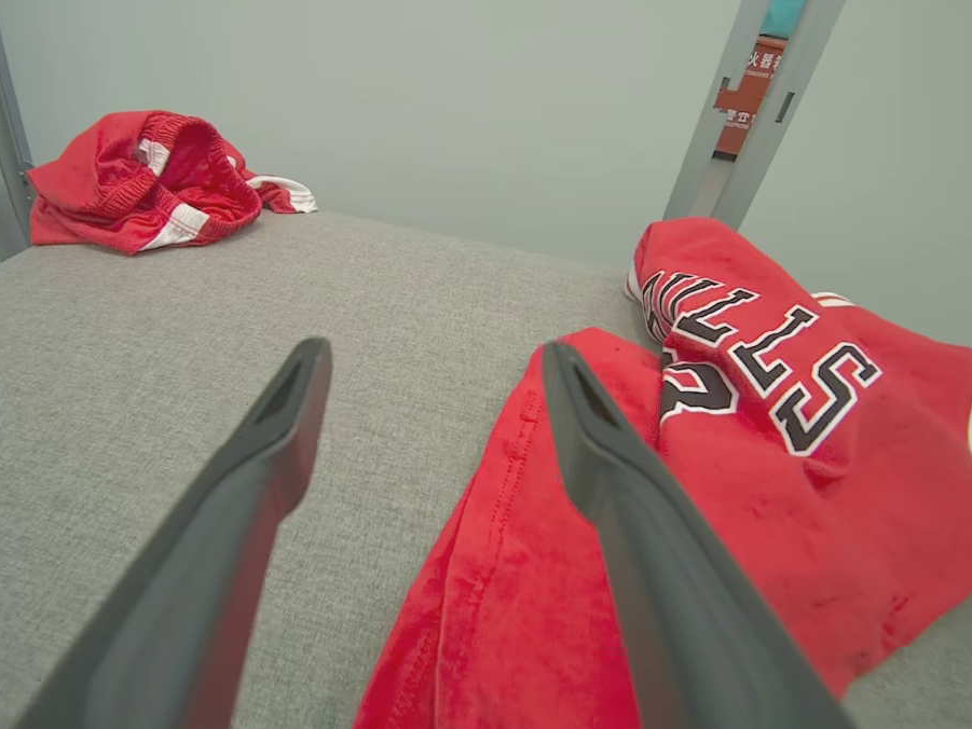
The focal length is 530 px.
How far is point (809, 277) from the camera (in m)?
0.693
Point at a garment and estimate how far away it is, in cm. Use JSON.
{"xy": [149, 184], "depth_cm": 38.2}
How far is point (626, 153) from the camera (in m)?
0.666
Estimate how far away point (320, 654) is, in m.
0.172
